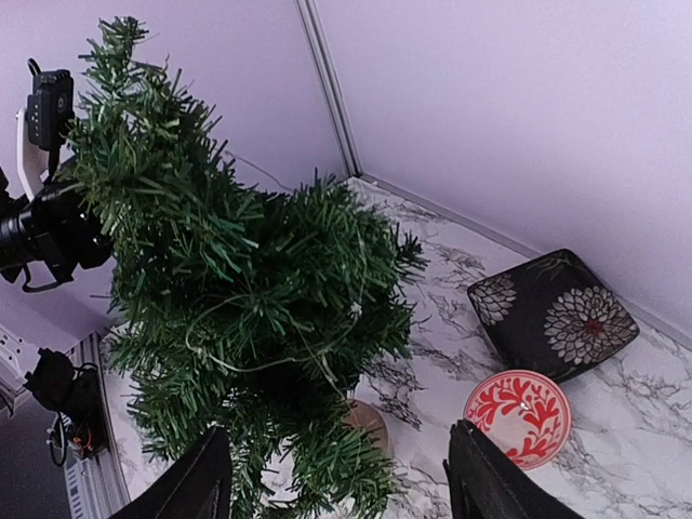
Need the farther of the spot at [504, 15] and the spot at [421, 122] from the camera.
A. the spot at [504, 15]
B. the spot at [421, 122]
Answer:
B
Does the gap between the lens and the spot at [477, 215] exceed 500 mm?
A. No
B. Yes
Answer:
B
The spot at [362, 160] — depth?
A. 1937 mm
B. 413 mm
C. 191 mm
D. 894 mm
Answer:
D
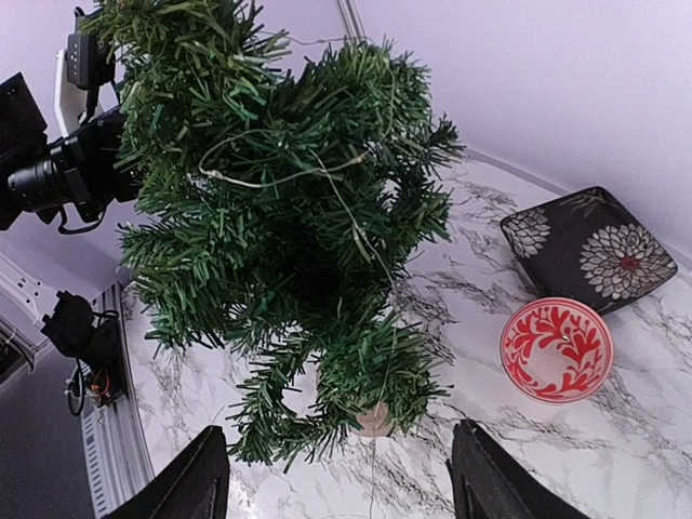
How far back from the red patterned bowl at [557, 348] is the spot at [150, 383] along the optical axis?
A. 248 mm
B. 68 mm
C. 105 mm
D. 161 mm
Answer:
D
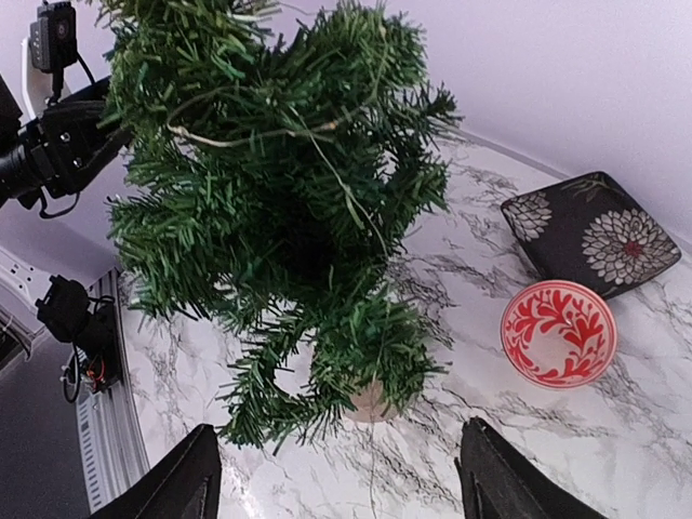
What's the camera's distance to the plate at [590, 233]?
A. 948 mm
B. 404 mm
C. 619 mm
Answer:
B
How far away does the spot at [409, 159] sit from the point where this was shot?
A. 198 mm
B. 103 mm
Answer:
A
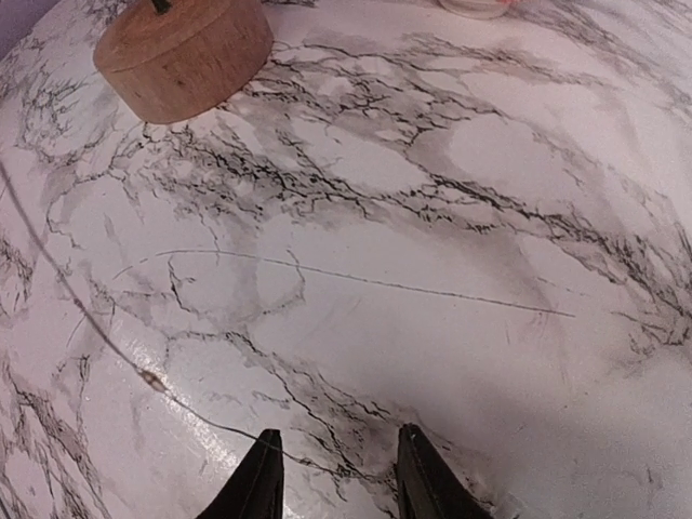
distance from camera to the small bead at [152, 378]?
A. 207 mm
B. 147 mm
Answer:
B
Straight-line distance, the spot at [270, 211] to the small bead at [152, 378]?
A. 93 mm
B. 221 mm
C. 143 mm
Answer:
A
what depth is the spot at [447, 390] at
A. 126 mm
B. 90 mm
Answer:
A
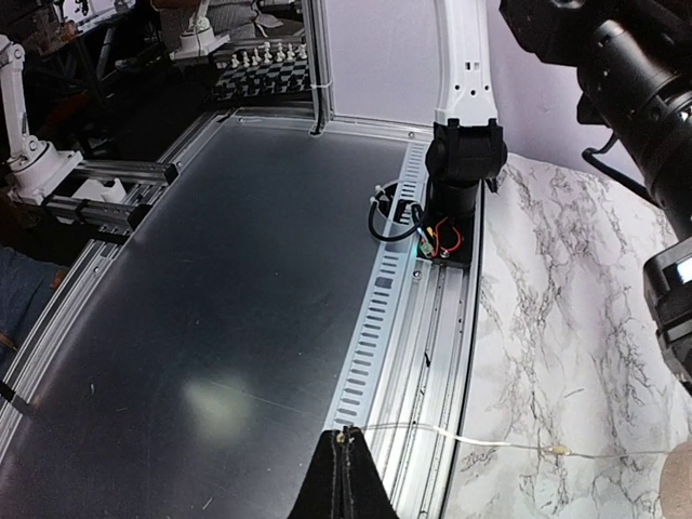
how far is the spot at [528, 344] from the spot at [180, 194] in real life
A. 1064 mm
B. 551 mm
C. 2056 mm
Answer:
B
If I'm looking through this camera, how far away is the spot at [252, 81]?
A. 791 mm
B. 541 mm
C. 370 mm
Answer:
A
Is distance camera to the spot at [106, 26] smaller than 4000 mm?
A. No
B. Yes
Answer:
B
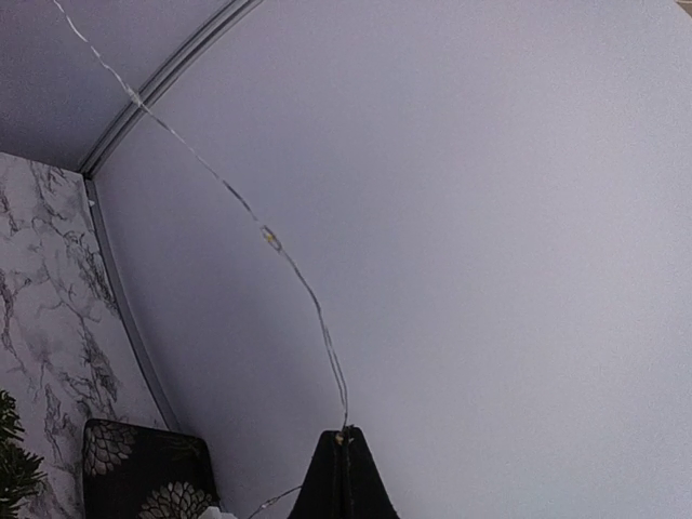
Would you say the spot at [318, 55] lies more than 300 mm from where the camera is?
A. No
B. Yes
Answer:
B
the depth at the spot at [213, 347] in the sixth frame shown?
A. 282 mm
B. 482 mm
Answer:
B
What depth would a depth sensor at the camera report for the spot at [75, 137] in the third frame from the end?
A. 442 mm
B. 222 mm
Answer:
B
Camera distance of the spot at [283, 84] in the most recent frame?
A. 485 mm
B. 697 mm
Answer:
A
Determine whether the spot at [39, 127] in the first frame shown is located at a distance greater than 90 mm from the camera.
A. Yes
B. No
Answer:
A
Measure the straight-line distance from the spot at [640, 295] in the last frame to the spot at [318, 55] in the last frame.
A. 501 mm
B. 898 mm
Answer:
A
